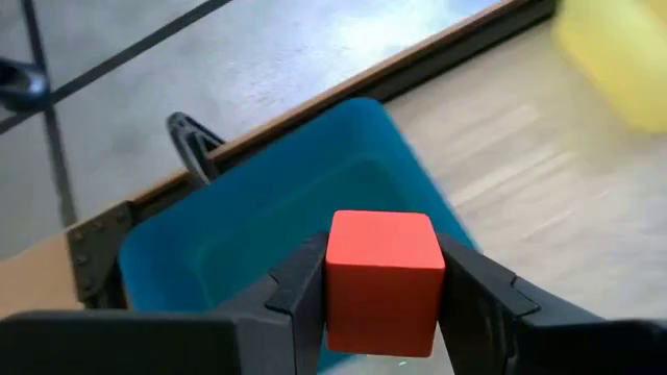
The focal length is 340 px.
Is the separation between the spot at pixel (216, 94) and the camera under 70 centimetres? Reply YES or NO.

NO

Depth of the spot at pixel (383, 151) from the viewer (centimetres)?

24.2 centimetres

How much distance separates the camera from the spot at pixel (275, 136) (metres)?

0.270 metres

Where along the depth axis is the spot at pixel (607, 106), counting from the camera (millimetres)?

233 millimetres

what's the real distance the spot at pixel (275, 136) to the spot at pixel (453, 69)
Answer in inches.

5.9 inches

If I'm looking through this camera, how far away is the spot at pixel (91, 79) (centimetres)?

153.9 centimetres

